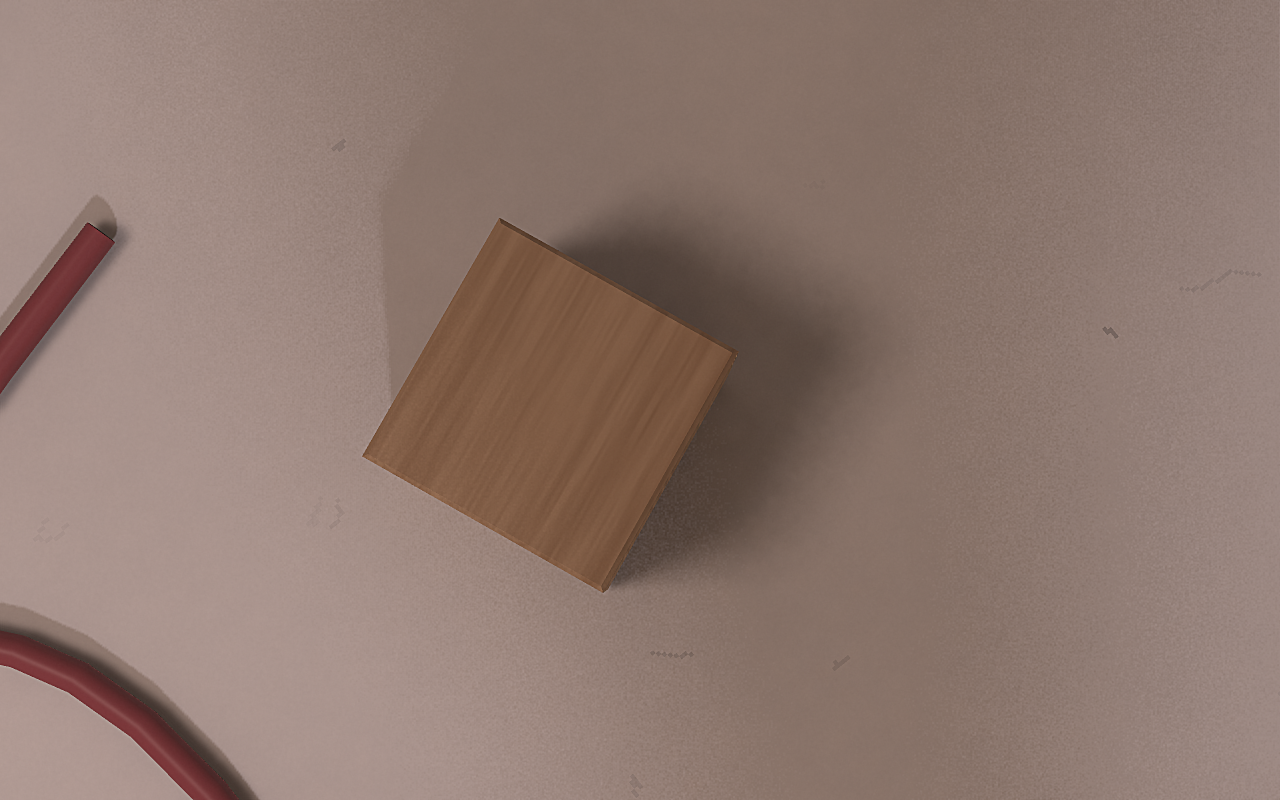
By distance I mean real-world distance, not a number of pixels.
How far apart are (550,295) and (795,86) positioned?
6.5 centimetres

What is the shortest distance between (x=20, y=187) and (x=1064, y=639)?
0.577 feet

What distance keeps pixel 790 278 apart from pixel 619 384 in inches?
1.96

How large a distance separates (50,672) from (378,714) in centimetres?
4.9

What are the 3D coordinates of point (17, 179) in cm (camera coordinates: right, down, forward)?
(-9.7, -3.4, 30.5)

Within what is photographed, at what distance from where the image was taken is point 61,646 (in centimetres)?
29.9

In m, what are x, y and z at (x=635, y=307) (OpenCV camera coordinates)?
(-0.001, -0.013, 0.266)

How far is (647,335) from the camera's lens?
265mm

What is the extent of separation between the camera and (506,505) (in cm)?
26.3

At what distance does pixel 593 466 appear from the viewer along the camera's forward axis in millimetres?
264

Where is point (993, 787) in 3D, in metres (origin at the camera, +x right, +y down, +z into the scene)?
(0.054, 0.059, 0.297)

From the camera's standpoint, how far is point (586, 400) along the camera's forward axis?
26.4cm

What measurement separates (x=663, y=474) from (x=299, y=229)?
78 millimetres

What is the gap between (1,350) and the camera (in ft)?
0.977

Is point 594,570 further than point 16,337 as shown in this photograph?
No

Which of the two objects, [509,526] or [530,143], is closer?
[509,526]

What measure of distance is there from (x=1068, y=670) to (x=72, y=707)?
5.98 inches

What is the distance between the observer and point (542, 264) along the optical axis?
0.266 m

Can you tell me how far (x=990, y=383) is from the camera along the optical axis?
0.302m

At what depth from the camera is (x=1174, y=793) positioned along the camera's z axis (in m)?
0.297
